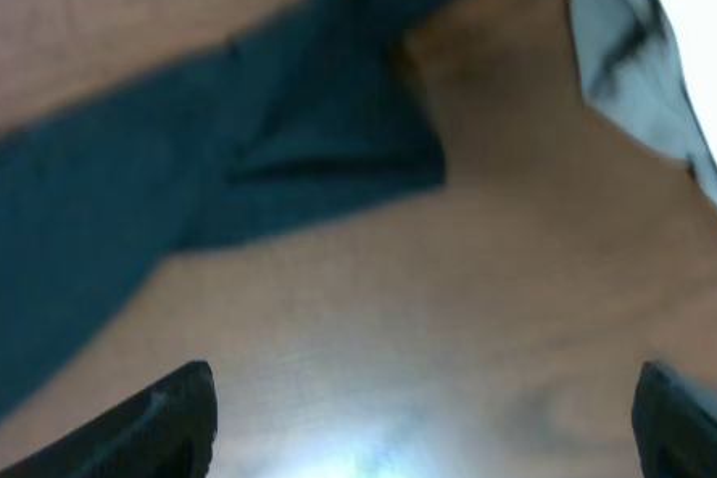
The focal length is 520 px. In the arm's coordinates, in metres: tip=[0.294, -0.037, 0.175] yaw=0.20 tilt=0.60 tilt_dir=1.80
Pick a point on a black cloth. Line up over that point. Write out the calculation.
Black cloth: at (271, 135)
Going straight down, the gripper lands at: (429, 336)
Offset right in the picture ≈ -0.090 m
Offset up in the picture ≈ 0.110 m
Picture right, in the arm's axes = (cos(yaw), sin(yaw)) = (cos(0.20), sin(0.20)) = (0.980, 0.199)
Picture up, in the arm's axes = (-sin(yaw), cos(yaw)) = (-0.199, 0.980)
Move = offset right × picture right + offset up × picture up = -0.090 × (0.980, 0.199) + 0.110 × (-0.199, 0.980) = (-0.110, 0.090) m
Goal = tip + move = (0.294, -0.037) + (-0.110, 0.090) = (0.184, 0.053) m
Length of the move = √((-0.110)² + 0.090²) = 0.142 m
Already lined up (within 0.02 m)? 0.142 ≥ 0.02, so no
